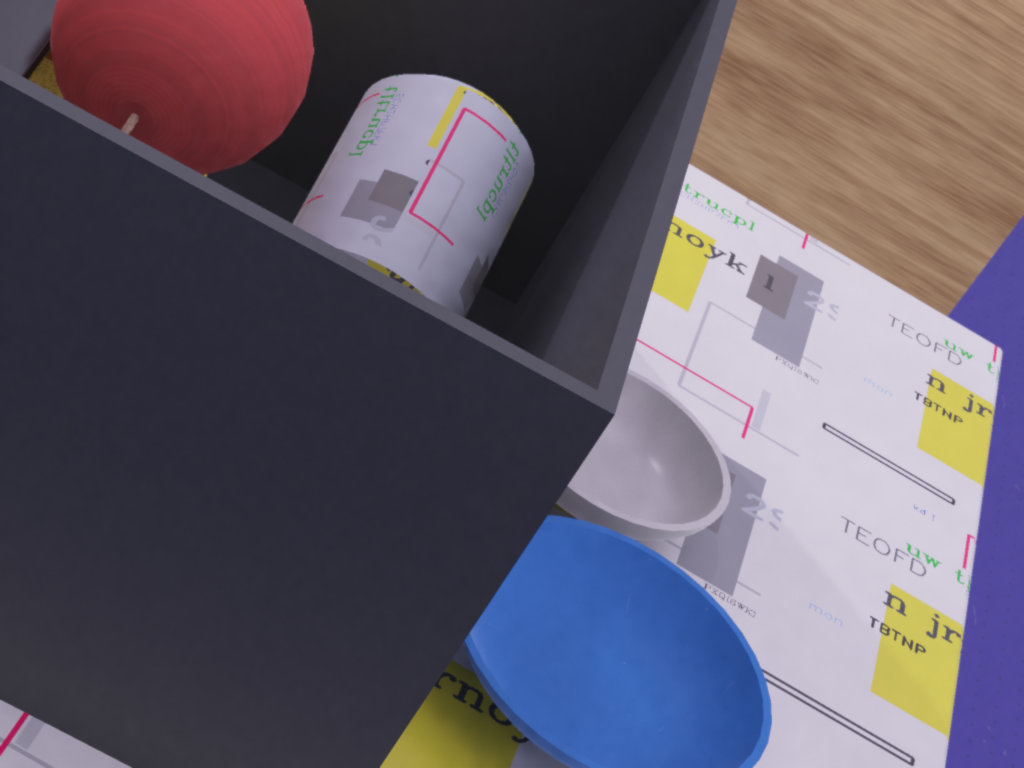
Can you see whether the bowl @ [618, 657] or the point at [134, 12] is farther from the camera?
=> The bowl @ [618, 657]
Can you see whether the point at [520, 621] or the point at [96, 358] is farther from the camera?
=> The point at [520, 621]
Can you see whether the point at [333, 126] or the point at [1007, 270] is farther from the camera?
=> The point at [1007, 270]
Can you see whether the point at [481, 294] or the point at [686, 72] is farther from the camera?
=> The point at [481, 294]
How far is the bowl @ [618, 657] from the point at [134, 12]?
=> 25.4 cm
